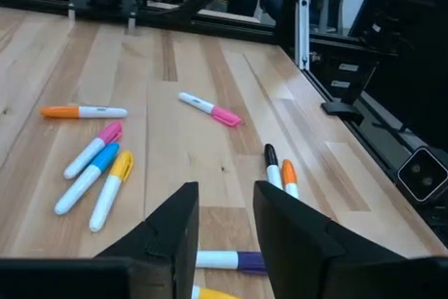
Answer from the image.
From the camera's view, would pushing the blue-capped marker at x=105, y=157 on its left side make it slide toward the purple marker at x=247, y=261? yes
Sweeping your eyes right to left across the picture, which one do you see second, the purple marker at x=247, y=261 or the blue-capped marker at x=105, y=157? the blue-capped marker
